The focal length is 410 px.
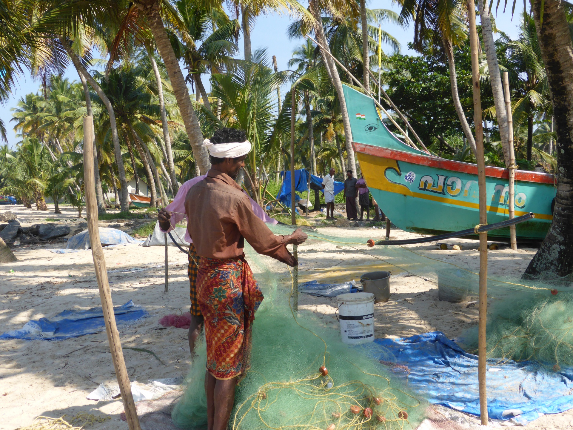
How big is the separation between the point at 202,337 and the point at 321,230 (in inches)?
351

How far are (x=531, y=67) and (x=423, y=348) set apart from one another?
1638 centimetres

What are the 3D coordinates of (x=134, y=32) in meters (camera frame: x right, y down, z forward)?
(-2.75, -3.31, 7.50)

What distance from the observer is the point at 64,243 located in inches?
463

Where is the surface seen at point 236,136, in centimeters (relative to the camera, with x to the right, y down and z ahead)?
(-27, -42, 222)

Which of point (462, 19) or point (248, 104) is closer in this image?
point (248, 104)

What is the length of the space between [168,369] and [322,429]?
5.72 feet

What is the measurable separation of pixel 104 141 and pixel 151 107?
185 inches

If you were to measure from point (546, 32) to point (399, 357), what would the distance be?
3.26 metres

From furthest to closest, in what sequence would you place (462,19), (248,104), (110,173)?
(110,173) → (462,19) → (248,104)

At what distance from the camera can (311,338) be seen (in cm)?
252

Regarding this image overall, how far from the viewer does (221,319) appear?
2.10 meters

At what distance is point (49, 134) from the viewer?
38.4 meters

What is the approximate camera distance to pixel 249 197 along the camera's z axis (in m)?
2.23

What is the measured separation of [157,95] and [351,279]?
21530mm

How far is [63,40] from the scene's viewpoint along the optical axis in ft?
40.2

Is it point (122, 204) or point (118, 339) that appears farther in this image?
point (122, 204)

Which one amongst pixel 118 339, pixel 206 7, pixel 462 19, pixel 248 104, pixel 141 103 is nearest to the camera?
pixel 118 339

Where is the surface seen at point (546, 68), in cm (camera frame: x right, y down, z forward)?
(249, -140, 396)

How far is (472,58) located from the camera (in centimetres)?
244

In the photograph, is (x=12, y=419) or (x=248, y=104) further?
(x=248, y=104)

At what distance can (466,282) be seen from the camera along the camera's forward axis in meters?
3.58

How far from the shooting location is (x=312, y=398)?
2221 mm
